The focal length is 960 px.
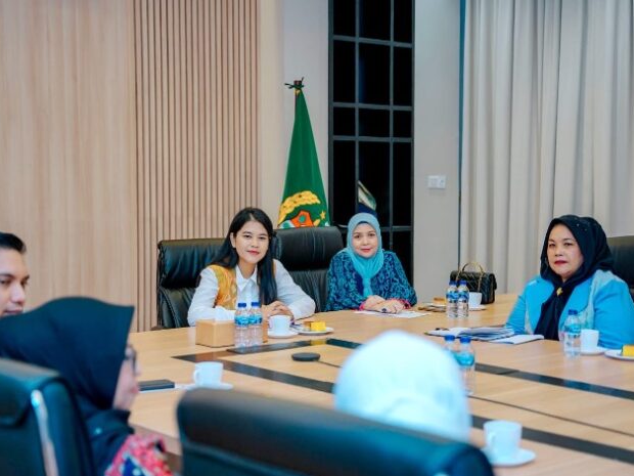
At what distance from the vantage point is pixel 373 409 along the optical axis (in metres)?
1.14

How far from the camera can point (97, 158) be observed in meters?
5.82

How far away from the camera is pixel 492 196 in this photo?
730cm

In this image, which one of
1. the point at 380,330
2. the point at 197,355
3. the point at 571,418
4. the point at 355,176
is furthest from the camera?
the point at 355,176

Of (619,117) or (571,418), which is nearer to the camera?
(571,418)

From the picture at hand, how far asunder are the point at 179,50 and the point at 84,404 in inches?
187

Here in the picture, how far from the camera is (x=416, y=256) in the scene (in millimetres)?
7562

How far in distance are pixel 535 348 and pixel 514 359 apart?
292 mm

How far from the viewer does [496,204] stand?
718 centimetres

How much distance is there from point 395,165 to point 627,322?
3.90 meters

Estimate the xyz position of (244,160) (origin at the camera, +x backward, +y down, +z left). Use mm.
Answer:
(-6496, -527, 488)

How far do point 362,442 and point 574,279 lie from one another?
9.96ft

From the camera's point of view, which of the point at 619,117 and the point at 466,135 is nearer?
the point at 619,117

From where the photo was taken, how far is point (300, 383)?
9.38 ft

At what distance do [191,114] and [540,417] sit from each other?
422 cm

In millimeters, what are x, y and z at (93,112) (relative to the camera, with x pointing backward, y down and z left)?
(-5789, -759, 1349)

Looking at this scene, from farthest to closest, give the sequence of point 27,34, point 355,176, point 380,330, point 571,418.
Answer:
point 355,176, point 27,34, point 380,330, point 571,418

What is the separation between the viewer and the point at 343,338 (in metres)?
3.74

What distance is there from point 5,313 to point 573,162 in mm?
4853

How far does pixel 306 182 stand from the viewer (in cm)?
640

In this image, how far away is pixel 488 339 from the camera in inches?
145

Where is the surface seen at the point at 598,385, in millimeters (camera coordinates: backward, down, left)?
(-2887, 443, -848)

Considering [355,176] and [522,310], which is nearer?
[522,310]
